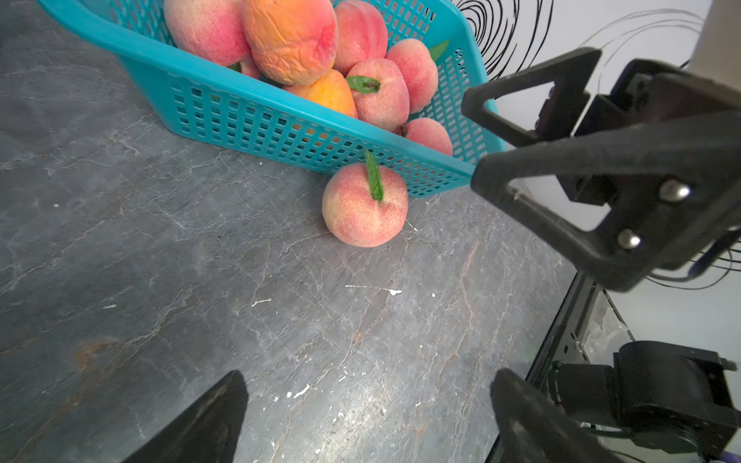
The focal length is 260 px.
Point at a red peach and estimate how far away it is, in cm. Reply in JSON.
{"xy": [407, 53], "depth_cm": 31.3}
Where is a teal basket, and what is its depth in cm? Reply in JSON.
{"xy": [222, 108], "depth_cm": 17.8}
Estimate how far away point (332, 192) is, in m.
0.221
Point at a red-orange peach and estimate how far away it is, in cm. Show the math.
Pixel: (364, 220)
Endpoints: (322, 198), (407, 213)
Apparent size = √((407 − 322)² + (213 − 198)²) = 86 px
Real size ≈ 7.5 cm
Distance from the camera = focal length × real size ÷ apparent size = 260 × 7.5 ÷ 86 = 22.7 cm
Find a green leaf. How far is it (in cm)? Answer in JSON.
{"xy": [374, 174], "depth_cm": 21.8}
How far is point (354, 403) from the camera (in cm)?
22.3
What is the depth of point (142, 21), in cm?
18.3
